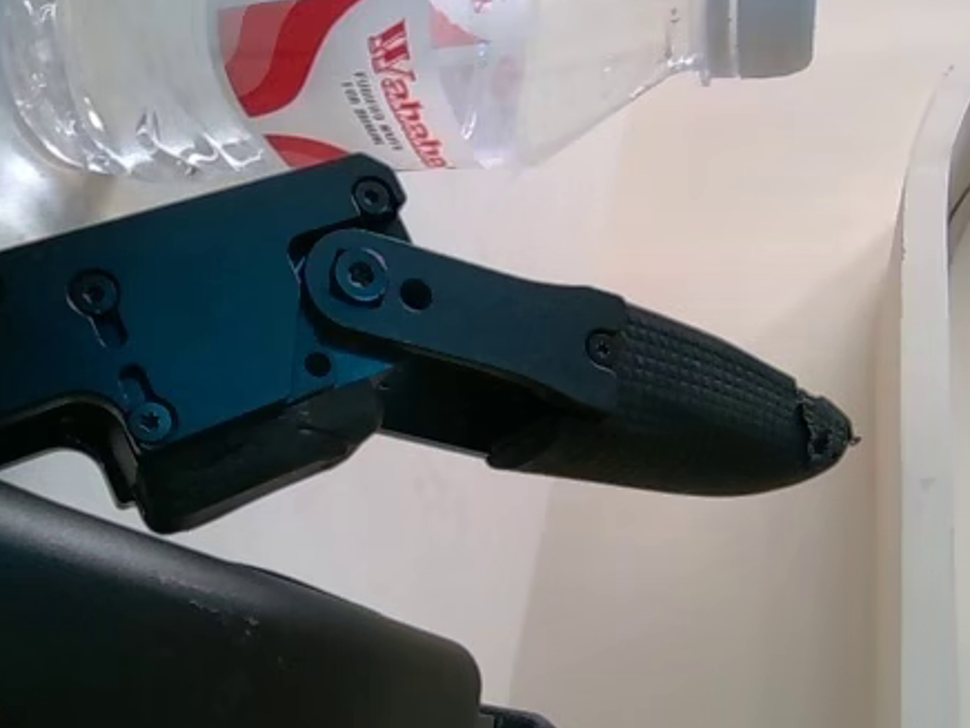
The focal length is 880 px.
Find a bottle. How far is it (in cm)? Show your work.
Position in the image: (232, 34)
Edges: (2, 42), (816, 13)
Apparent size = √((816 − 2)² + (42 − 13)²) = 815 px
Physical size ≈ 17.2 cm
Depth = focal length × physical size ÷ apparent size = 880 × 17.2 ÷ 815 = 18.6 cm
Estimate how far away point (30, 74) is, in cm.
20.0
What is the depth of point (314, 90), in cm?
17.3
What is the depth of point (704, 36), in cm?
16.1
